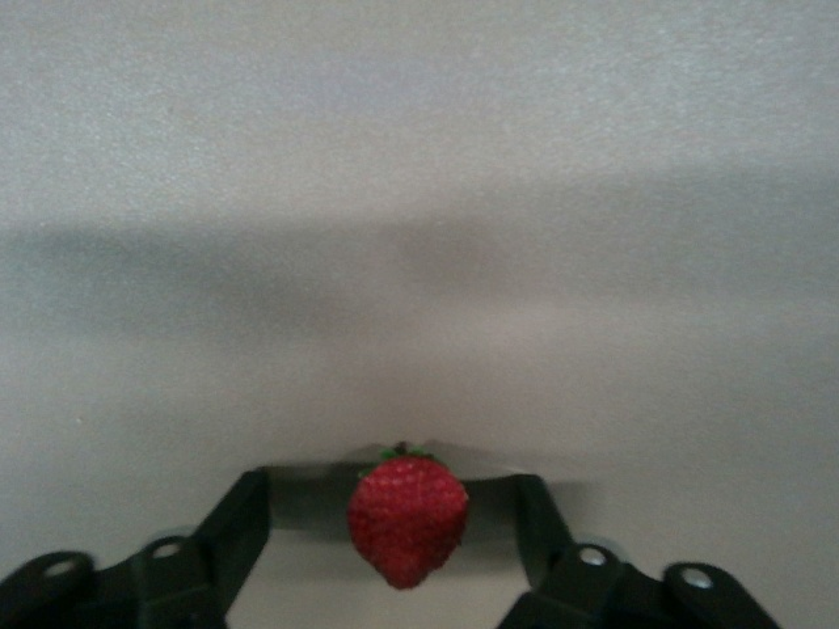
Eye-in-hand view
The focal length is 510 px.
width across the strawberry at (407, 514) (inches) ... 1.2
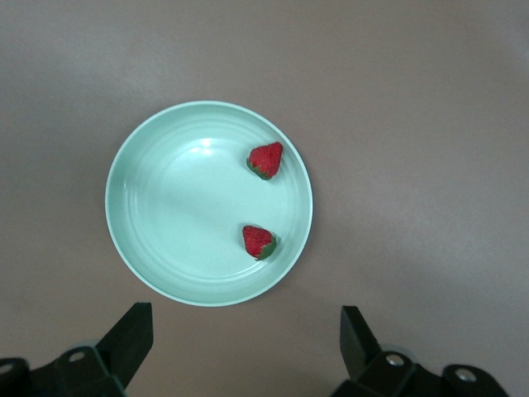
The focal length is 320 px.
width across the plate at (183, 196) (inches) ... 7.8
